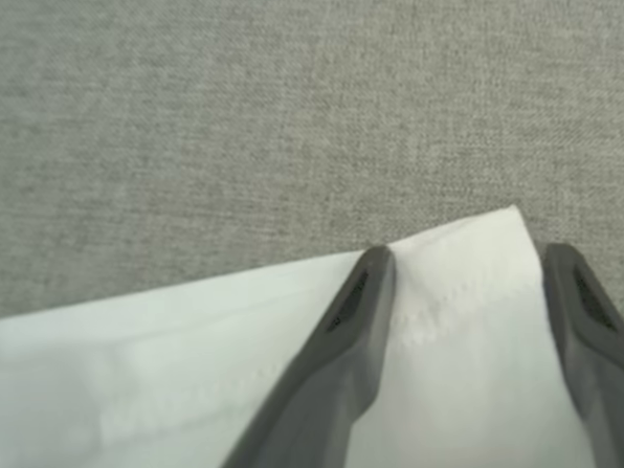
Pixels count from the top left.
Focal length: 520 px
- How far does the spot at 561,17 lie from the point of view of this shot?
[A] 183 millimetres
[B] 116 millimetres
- [B] 116 millimetres
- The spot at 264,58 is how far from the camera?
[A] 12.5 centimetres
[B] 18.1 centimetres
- [A] 12.5 centimetres
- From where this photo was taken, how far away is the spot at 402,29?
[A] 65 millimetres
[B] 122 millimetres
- [B] 122 millimetres
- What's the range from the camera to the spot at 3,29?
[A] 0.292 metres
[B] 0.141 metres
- [B] 0.141 metres
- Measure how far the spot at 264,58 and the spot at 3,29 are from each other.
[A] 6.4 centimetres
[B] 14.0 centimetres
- [A] 6.4 centimetres
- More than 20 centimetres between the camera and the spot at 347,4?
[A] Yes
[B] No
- [B] No
